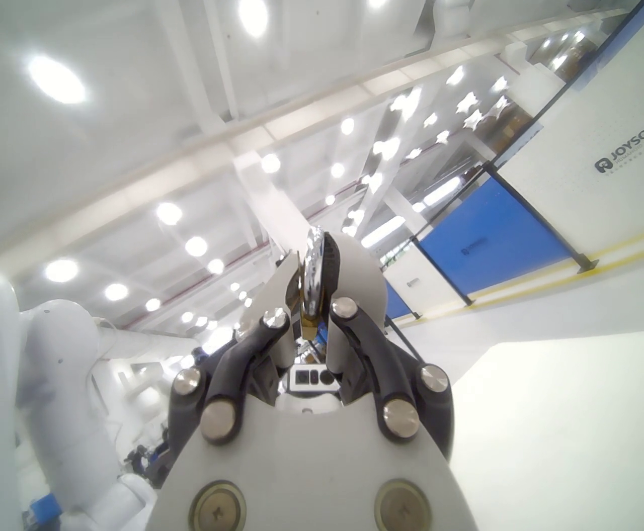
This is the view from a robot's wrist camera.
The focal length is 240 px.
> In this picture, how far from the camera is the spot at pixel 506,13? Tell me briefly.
Roughly 353 centimetres.
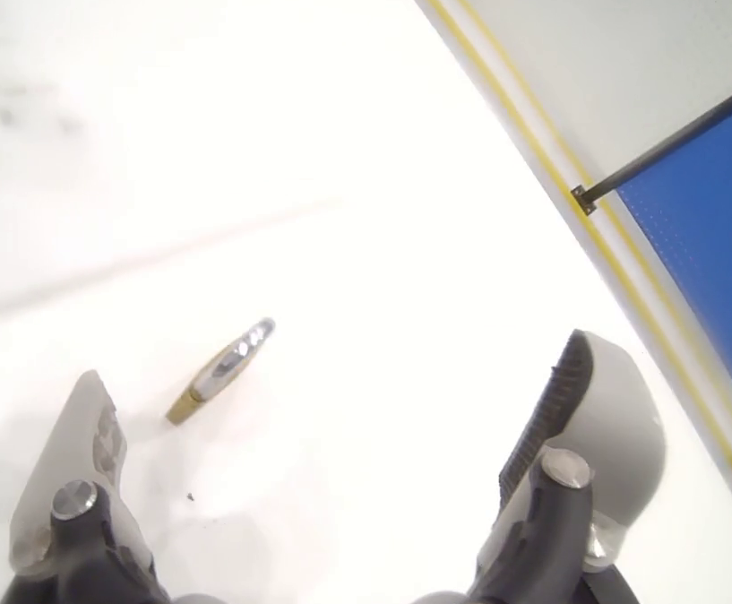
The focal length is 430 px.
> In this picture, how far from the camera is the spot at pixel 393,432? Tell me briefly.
Roughly 25 centimetres.
